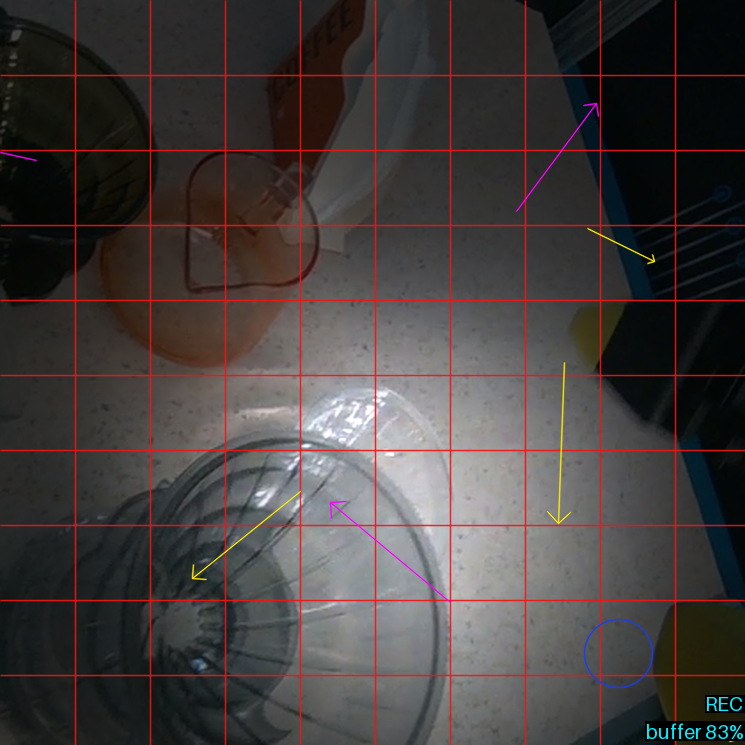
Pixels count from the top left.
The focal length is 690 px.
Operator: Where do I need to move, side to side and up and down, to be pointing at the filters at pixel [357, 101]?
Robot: right: 2cm / up: 4cm
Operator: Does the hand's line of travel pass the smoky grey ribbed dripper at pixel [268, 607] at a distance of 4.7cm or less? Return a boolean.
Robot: false
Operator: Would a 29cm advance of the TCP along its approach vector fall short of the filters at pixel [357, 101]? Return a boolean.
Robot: true
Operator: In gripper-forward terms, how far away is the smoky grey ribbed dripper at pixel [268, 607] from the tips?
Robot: 11cm
